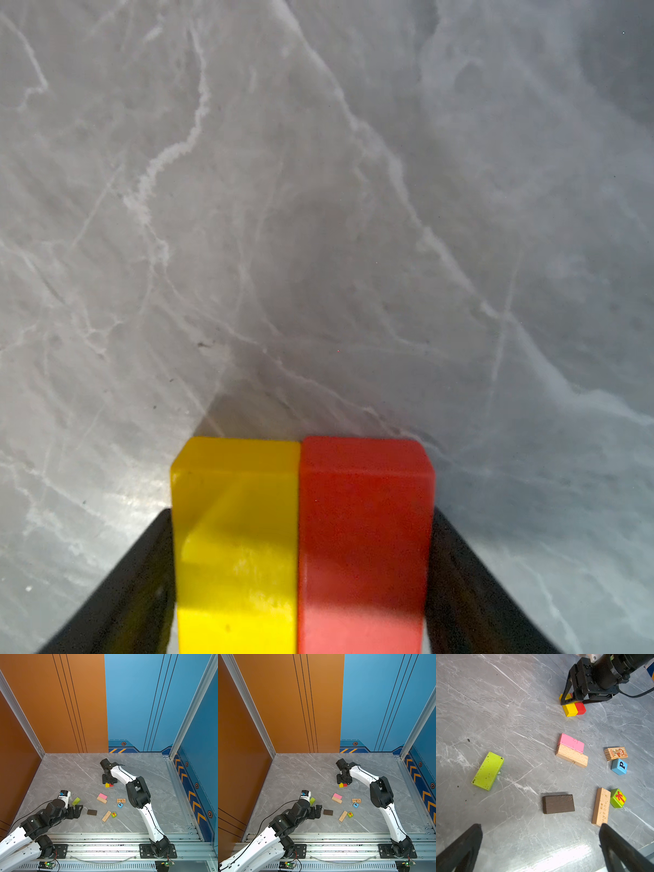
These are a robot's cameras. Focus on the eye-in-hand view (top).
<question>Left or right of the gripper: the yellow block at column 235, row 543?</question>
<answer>left</answer>
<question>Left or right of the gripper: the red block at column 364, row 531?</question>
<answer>right</answer>
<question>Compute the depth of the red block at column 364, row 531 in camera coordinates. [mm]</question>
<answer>82 mm</answer>
